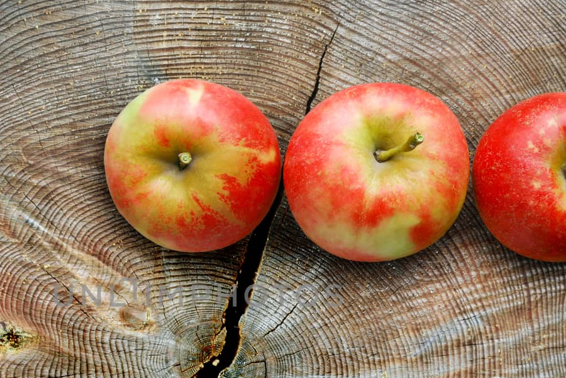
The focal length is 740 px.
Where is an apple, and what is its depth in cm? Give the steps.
Pixel: (377, 171)
Edge pixels: (294, 213), (461, 129)
Size in pixels = sqrt((461 - 294)**2 + (213 - 129)**2) = 187 px
Real size ~ 7.4 cm
Distance from the camera = focal length * real size / size in pixels = 740 * 7.4 / 187 = 29.3 cm
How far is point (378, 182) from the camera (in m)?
0.290
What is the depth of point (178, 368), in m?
0.322
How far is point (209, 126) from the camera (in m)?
0.295
